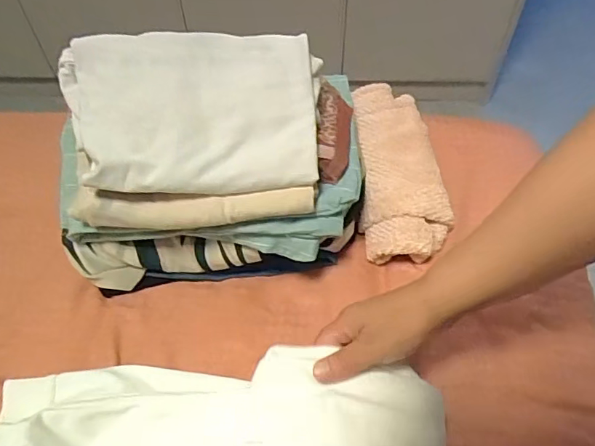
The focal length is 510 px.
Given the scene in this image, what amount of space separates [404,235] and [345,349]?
0.610 feet

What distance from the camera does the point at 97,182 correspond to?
46.3 centimetres

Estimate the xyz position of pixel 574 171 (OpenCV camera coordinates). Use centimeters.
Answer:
(17.8, -3.3, 32.6)

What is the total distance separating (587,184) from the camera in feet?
1.057

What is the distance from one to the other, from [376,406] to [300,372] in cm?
6.9

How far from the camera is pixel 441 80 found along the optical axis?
1554mm

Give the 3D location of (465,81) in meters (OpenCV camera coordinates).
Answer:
(0.517, -0.436, 1.568)

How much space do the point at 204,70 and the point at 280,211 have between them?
0.517ft

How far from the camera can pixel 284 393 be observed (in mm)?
419

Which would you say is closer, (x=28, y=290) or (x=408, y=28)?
(x=28, y=290)

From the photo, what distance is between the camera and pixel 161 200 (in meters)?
0.484

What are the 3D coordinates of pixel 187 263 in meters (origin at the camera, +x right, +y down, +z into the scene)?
(-0.124, 0.045, 0.572)

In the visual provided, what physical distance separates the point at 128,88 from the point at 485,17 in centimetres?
117.2

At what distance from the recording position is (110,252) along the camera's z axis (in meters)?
0.554

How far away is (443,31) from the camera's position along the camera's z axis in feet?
4.498

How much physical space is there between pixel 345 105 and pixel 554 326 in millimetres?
334

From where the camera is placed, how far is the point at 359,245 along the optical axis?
61.1 centimetres

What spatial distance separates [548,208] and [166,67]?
35.9 cm

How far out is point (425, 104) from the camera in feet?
5.290

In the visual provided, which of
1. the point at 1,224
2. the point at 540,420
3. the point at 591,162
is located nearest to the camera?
the point at 591,162

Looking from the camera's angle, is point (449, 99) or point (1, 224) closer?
point (1, 224)

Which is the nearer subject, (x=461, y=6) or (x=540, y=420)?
(x=540, y=420)

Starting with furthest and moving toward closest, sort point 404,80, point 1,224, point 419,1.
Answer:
point 404,80 → point 419,1 → point 1,224
